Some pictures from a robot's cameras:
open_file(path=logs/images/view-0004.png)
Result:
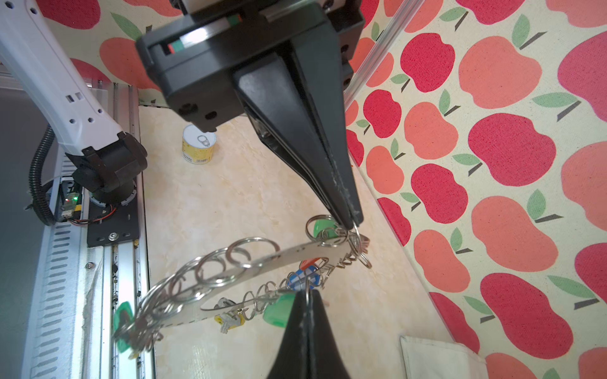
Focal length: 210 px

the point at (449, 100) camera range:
64 centimeters
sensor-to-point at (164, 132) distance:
55 centimeters
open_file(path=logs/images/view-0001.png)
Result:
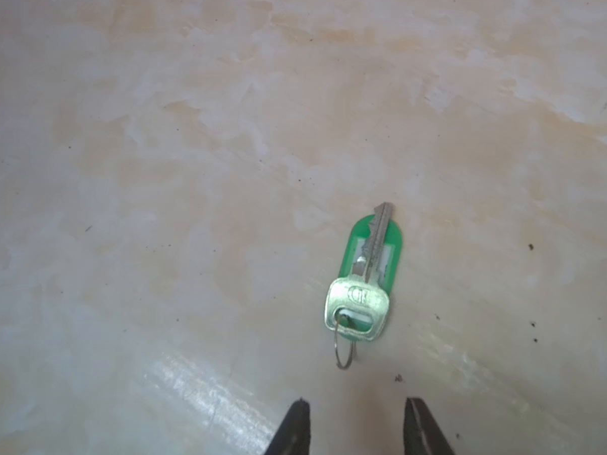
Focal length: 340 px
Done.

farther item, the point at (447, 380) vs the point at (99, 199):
the point at (99, 199)
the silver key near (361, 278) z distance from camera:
13 centimeters
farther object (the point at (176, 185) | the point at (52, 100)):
the point at (52, 100)
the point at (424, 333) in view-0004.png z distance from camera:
60 centimeters
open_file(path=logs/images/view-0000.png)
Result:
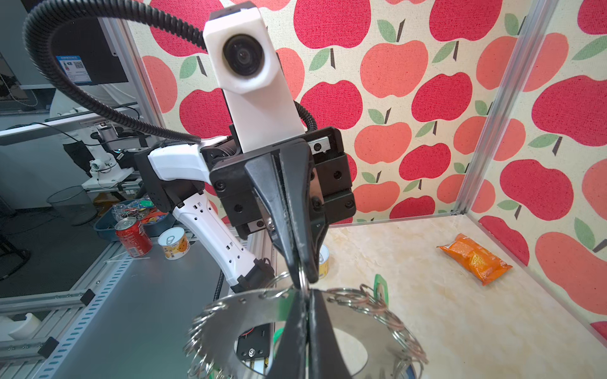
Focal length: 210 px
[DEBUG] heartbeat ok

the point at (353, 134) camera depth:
67 centimeters
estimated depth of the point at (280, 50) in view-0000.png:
54 centimeters
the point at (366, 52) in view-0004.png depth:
79 centimeters
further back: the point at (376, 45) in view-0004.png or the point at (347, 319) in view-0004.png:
the point at (376, 45) in view-0004.png
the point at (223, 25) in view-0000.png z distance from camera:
11 centimeters
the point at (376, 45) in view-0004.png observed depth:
78 centimeters
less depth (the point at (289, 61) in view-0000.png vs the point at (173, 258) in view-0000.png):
the point at (289, 61) in view-0000.png
